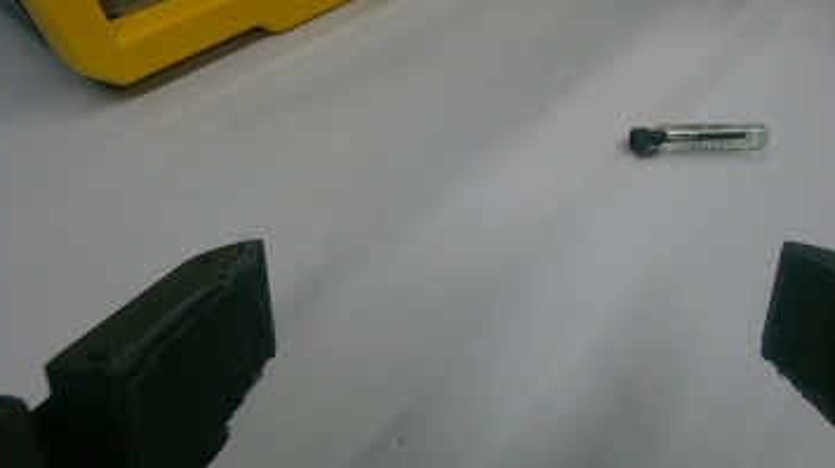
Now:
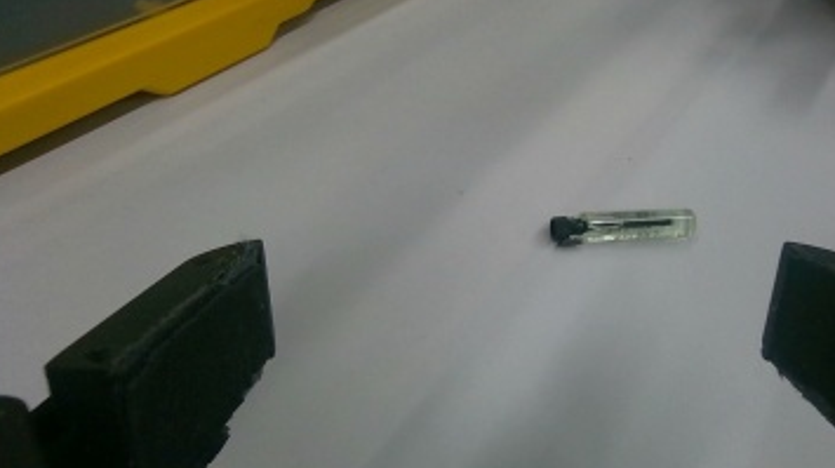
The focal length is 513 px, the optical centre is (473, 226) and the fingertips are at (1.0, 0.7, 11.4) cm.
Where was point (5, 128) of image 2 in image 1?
[150, 51]
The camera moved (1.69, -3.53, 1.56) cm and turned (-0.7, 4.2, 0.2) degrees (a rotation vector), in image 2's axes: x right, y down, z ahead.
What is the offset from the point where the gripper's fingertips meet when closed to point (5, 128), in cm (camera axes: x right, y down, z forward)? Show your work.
In image 1: (150, 51)
Lens distortion: small
Without the rotation = (150, 51) rotated by (0.7, -4.2, -0.2) degrees = (93, 36)
Parallax in y = 36 - 128 = -92 px
Pixels from centre = 36 - 226 = -190 px
Depth = (focal length * move down - pixels from centre * move ahead) / parallax = (513 * (-3.53) - (-190) * 1.56) / (-92) = (-1810.89 - (-296.4)) / (-92) = -1514.49 / (-92) = 16.5 cm
Right of the camera ~ -15.2 cm
Down from the camera ~ -3.2 cm
Offset = (right, down, depth) - fingertips = (-15.2, -3.2, 16.5) - (1.0, 0.7, 11.4) = (-16.2, -3.9, 5.1) cm
Is that point where the fingertips would close? no
